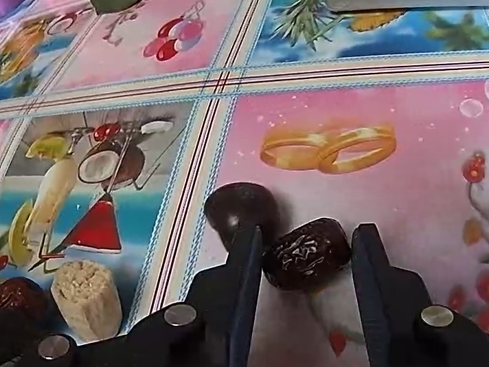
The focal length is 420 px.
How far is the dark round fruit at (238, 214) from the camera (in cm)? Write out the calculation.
Physical span ≈ 2.4 cm
Edges: (207, 219), (278, 209)
Span in pixels = sqrt((278 - 207)^2 + (219 - 209)^2) = 72 px
Depth = focal length * physical span / span in pixels = 420 * 2.4 / 72 = 14.0 cm
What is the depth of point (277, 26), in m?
0.23
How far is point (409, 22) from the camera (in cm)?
21.3
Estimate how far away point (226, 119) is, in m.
0.19
